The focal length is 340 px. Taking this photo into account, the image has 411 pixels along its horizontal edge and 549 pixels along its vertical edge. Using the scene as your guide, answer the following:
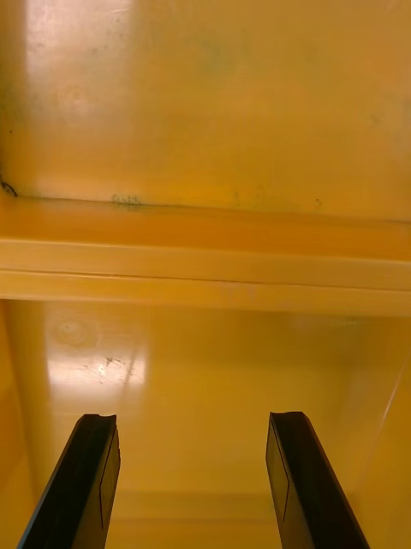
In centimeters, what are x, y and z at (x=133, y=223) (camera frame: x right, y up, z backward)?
(-3.4, 2.3, -17.9)

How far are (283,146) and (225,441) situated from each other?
237 mm

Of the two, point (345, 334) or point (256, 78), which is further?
point (345, 334)

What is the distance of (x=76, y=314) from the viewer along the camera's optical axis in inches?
9.12

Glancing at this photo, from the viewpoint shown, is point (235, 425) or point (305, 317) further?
point (235, 425)

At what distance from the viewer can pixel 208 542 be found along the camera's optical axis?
31.4cm

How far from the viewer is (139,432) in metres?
0.277

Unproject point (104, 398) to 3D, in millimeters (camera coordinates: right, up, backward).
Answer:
(-73, -103, -262)

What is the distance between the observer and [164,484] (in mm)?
302

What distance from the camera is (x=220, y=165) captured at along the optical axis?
7.84 inches

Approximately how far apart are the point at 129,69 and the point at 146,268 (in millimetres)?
109

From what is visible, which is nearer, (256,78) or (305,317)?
(256,78)

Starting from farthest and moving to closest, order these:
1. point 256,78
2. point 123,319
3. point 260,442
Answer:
1. point 260,442
2. point 123,319
3. point 256,78

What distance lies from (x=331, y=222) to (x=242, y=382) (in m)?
0.136

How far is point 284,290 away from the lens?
6.35 inches

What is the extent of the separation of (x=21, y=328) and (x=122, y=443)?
5.14 inches

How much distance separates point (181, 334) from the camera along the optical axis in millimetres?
241

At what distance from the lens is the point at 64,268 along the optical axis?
15.3cm

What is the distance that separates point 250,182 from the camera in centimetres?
20.4

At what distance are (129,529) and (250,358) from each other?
0.218m

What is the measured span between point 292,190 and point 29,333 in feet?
0.664

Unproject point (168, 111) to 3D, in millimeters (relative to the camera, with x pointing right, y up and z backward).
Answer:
(-16, 86, -187)

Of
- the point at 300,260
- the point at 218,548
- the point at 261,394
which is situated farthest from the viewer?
the point at 218,548
